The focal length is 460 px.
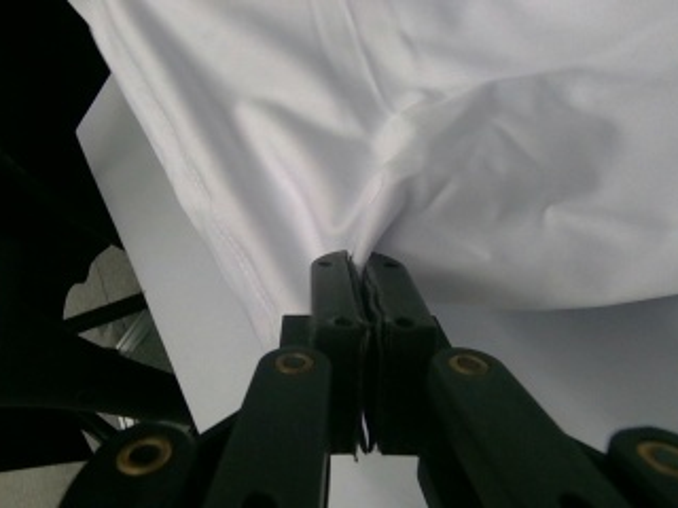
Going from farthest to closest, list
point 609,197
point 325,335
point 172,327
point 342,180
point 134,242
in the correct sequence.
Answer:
point 134,242 → point 172,327 → point 342,180 → point 609,197 → point 325,335

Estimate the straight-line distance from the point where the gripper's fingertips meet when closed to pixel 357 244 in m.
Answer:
0.009

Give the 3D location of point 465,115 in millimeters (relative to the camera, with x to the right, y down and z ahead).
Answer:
(30, -33, 112)

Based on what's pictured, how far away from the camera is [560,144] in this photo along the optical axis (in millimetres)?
107

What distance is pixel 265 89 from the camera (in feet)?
0.491

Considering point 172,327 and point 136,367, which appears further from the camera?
point 136,367

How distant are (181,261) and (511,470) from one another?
0.213 meters

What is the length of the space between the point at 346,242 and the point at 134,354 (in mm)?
1333

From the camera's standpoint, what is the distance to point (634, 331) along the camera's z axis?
0.105 m

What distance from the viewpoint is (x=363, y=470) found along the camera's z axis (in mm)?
153

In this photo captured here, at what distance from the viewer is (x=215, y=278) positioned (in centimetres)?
21.7

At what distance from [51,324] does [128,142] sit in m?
0.175

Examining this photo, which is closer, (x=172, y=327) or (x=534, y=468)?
(x=534, y=468)

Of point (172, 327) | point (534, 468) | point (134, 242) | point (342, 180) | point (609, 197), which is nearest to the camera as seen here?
point (534, 468)

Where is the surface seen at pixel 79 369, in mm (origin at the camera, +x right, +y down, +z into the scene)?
(-224, 100, 381)

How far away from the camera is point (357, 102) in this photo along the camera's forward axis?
136 mm

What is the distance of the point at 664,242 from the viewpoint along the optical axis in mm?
94

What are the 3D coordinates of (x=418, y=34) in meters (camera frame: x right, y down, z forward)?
(0.023, -0.063, 0.134)

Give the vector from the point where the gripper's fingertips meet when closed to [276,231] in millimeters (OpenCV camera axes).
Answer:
(-21, -14, 34)

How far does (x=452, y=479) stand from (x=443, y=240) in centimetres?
6.5

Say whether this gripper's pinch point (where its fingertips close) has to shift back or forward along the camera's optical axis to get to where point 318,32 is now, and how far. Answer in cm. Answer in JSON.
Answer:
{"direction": "forward", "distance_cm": 3.3}

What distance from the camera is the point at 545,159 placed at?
0.109 meters

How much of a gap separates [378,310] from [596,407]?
78mm

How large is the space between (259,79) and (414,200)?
0.244 ft

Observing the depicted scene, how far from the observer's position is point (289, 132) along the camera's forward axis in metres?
0.140

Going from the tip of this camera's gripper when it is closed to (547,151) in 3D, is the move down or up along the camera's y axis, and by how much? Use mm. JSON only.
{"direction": "up", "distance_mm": 30}
